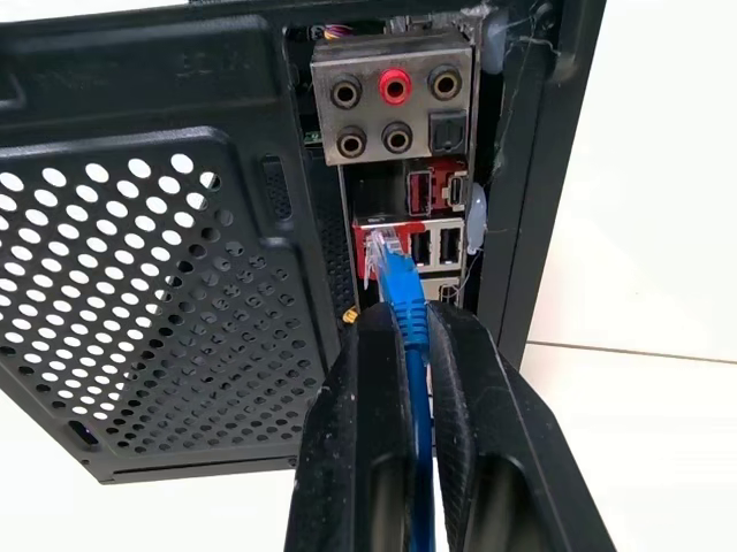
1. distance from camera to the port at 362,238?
Approximately 13.0 cm.
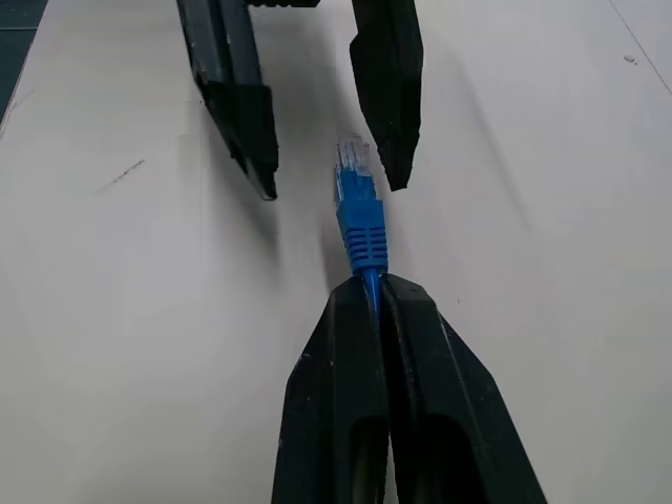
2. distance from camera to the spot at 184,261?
Approximately 14.4 cm.
